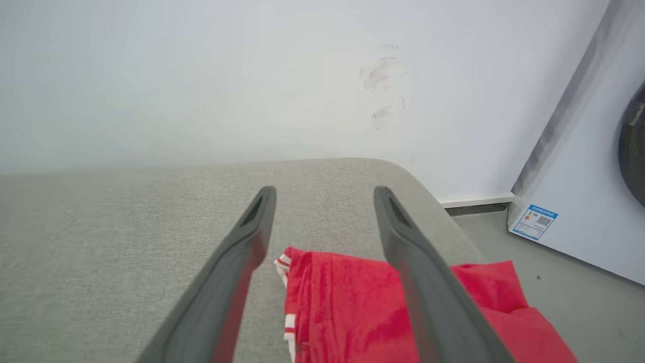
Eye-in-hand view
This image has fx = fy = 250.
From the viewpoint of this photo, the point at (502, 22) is twenty inches away.
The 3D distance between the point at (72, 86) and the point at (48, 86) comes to two inches.
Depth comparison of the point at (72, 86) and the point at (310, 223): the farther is the point at (72, 86).
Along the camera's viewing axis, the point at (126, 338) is seven inches out.
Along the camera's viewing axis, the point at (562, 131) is twenty-six inches out.
